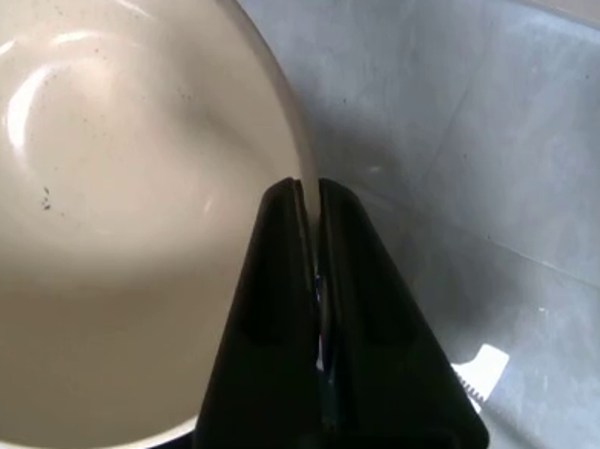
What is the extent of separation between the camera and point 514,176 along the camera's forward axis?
2.045 ft

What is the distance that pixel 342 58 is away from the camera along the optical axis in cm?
63.7

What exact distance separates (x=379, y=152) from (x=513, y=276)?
8.91 inches

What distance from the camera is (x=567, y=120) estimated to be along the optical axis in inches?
23.65

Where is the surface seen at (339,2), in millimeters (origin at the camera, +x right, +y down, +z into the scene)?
(50, -278, 624)

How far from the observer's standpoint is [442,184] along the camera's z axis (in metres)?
0.643

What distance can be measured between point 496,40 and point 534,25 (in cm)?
4.3

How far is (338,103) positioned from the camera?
0.649 meters

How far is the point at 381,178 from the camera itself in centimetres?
65.6

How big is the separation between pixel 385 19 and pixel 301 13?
106 millimetres

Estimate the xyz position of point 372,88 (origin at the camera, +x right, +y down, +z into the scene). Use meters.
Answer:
(0.091, -0.172, 0.637)

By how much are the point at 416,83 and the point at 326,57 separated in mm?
118

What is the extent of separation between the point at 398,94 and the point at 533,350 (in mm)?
363

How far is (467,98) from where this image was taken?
24.30 inches

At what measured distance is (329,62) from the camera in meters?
0.641

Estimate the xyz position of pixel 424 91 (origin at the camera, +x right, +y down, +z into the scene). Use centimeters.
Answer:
(15.3, -16.5, 62.5)

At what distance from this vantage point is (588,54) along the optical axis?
58.4cm

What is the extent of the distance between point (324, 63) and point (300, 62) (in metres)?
0.032
